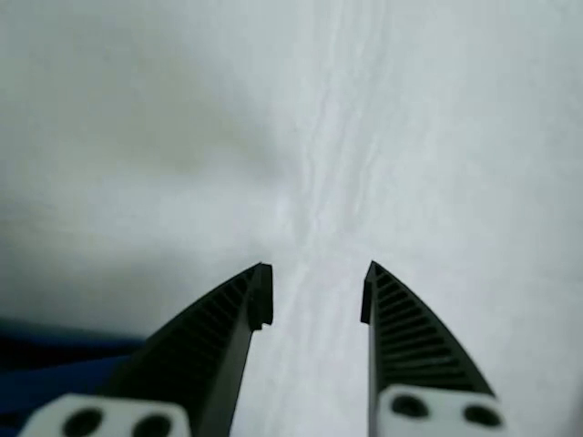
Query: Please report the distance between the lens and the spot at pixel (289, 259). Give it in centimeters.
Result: 16.8
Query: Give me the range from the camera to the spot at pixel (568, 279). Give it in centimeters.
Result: 17.1
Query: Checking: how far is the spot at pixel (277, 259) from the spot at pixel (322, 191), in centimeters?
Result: 3.4
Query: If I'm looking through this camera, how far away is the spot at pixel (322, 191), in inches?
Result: 6.2
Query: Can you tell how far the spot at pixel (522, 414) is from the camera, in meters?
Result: 0.198
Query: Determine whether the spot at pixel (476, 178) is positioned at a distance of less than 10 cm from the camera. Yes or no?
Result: No.
